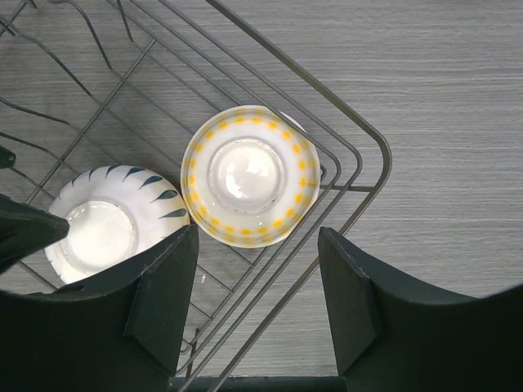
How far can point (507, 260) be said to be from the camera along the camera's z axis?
0.308 metres

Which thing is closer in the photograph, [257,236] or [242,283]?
[257,236]

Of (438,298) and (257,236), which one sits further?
(257,236)

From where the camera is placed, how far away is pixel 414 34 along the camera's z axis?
0.993 feet

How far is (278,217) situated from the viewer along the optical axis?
0.238m

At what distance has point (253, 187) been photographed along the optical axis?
0.747 feet

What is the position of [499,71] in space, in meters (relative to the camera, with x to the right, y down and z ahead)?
(0.227, -0.119, 0.304)

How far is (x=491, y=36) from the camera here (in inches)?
11.95

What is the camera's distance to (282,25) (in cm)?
30.1

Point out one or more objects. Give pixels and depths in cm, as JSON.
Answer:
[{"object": "yellow dotted bowl", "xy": [249, 176], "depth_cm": 22.7}]

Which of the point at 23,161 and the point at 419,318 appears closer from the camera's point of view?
the point at 419,318

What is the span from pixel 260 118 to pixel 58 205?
0.163 metres

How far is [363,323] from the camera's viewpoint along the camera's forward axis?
8.4 cm

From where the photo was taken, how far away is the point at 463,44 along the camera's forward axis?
303 millimetres

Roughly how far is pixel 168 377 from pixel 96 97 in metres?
0.278

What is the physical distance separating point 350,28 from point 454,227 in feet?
0.707

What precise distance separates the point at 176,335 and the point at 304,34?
0.285 metres

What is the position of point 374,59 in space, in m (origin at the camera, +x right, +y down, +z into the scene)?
(0.107, -0.129, 0.303)
